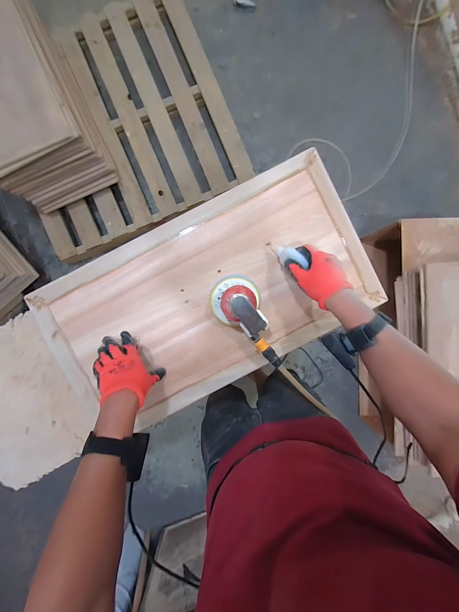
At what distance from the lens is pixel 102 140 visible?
1.131 meters

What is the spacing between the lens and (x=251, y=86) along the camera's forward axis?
1.245 metres

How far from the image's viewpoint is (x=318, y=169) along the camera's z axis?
0.521 metres

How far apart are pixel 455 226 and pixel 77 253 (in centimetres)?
174.0

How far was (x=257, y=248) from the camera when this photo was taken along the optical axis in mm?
529

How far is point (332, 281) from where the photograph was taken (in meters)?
0.401

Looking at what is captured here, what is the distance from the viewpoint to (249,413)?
57.4cm

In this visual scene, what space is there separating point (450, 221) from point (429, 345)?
556 mm

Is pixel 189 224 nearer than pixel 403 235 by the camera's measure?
Yes

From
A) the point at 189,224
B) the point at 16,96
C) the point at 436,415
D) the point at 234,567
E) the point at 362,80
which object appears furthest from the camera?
the point at 362,80

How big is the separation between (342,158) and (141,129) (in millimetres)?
1077

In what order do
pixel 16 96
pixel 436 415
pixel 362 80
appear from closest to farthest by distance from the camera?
pixel 436 415
pixel 16 96
pixel 362 80

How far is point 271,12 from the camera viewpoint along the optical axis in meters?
1.275

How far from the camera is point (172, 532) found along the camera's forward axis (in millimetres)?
1210

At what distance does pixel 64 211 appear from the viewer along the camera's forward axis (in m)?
1.197

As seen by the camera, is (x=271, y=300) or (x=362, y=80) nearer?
(x=271, y=300)

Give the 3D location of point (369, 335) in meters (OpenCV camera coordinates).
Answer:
(0.221, 0.046, 0.358)

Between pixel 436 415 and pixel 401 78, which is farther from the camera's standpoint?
pixel 401 78

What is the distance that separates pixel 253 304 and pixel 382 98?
1623mm

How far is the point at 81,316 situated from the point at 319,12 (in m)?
1.970

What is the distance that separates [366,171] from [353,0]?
98.9cm

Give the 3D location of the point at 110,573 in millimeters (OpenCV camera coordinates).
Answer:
(-140, 313, 266)

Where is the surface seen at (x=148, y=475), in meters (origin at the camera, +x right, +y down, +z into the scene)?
(-0.468, 0.983, 1.320)
